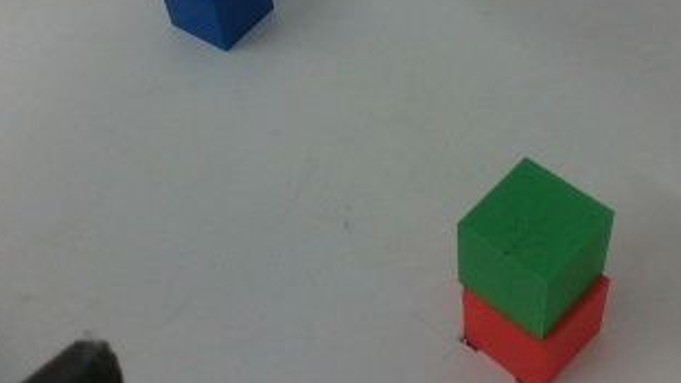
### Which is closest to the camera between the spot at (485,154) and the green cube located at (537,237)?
green cube located at (537,237)

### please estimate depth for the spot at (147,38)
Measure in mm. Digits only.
666

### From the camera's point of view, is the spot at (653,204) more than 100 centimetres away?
No.

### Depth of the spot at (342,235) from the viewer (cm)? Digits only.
55.9

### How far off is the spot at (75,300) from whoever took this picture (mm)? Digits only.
553

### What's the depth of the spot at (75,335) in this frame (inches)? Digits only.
21.3

